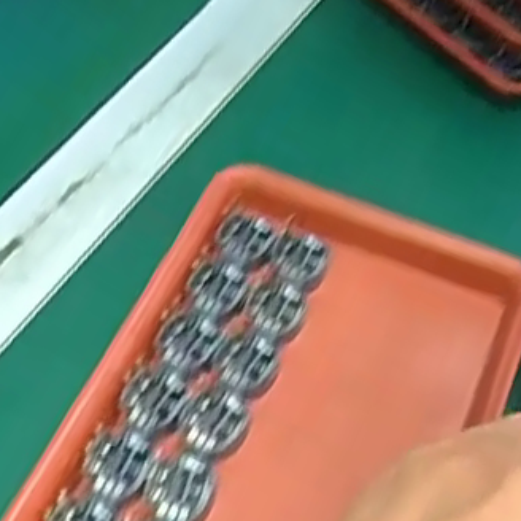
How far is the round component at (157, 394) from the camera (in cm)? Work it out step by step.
Opposite edges: (120, 399), (186, 399)
Actual span ~ 2.7 cm
Apparent span = 186 - 120 = 66 px
Focal length ~ 920 px
Depth = focal length * actual span / apparent span = 920 * 2.7 / 66 = 37.6 cm
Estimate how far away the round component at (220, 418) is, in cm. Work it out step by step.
Opposite edges: (219, 387), (219, 457)
Actual span ~ 2.8 cm
Apparent span = 457 - 387 = 70 px
Depth = focal length * actual span / apparent span = 920 * 2.8 / 70 = 36.8 cm
